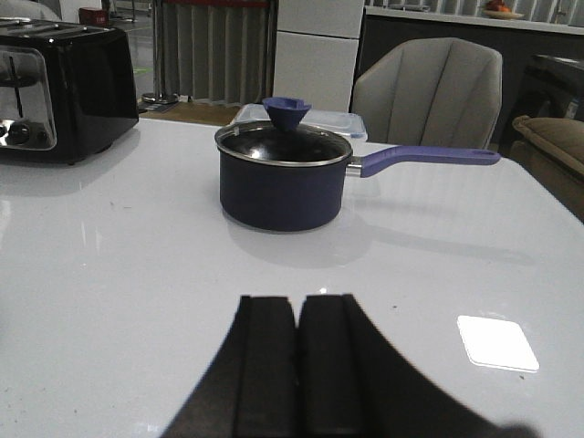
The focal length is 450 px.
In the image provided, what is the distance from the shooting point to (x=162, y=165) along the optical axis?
27.63 inches

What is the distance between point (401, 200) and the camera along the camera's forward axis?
2.182 ft

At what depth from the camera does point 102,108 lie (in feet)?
2.314

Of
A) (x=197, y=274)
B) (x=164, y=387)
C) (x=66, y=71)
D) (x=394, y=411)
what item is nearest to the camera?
(x=394, y=411)

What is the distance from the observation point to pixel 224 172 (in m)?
0.548

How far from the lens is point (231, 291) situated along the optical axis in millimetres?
429

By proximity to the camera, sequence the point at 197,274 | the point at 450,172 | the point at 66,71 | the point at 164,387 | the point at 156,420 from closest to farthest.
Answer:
the point at 156,420, the point at 164,387, the point at 197,274, the point at 66,71, the point at 450,172

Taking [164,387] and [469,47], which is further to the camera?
[469,47]

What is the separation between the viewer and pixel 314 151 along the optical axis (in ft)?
1.762

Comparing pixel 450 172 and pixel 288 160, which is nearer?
pixel 288 160

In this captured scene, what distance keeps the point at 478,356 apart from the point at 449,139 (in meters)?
1.264

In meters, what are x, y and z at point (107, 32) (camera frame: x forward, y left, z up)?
(0.712, 0.285, 0.277)

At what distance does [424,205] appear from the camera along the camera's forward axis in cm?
65.5

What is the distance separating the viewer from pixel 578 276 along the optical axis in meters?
0.511

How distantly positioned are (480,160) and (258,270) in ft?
0.989

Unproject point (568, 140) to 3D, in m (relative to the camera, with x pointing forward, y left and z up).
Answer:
(1.401, -0.862, 0.208)

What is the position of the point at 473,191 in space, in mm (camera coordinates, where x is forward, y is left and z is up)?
(723, -295, 28)

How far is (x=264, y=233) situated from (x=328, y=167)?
110 mm

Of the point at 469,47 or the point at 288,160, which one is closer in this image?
the point at 288,160

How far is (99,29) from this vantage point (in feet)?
2.375

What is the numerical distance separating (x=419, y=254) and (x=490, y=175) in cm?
35.5

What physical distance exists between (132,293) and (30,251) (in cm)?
13.4

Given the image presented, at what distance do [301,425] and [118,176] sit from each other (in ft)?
2.060
